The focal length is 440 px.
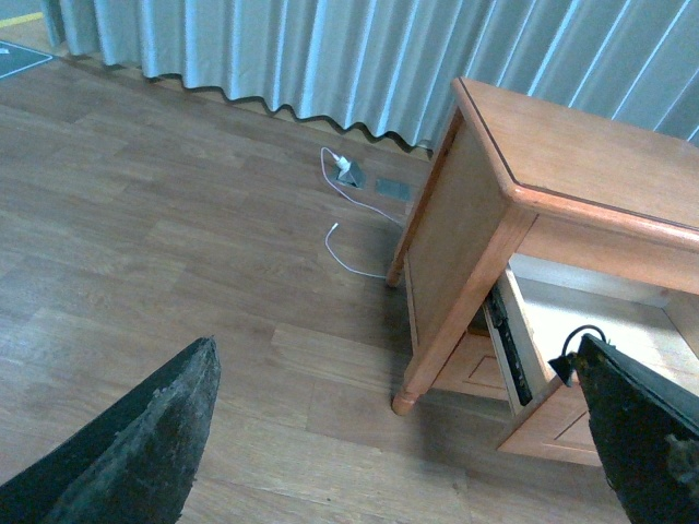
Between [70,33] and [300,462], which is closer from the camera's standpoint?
[300,462]

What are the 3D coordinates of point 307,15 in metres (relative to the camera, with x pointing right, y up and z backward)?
(-0.137, 0.834, -1.426)

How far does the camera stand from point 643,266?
560 mm

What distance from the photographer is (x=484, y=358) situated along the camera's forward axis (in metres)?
0.676

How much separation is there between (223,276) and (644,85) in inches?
54.54

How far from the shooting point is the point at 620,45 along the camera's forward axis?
127.1cm

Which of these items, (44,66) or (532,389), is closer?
(532,389)

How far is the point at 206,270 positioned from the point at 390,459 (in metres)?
0.590

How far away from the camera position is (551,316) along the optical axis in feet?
2.137

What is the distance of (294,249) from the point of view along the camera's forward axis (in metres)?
1.159

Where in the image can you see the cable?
(352, 200)

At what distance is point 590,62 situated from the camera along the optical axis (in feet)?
4.291

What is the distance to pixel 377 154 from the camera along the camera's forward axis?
1747 mm

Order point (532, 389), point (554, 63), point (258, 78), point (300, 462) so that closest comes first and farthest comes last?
1. point (532, 389)
2. point (300, 462)
3. point (554, 63)
4. point (258, 78)

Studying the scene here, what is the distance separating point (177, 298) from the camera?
0.942 metres

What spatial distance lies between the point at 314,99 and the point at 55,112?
35.14 inches

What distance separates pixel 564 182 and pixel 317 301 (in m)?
0.624

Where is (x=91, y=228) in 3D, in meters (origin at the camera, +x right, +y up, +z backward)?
(-0.629, 0.098, -1.056)
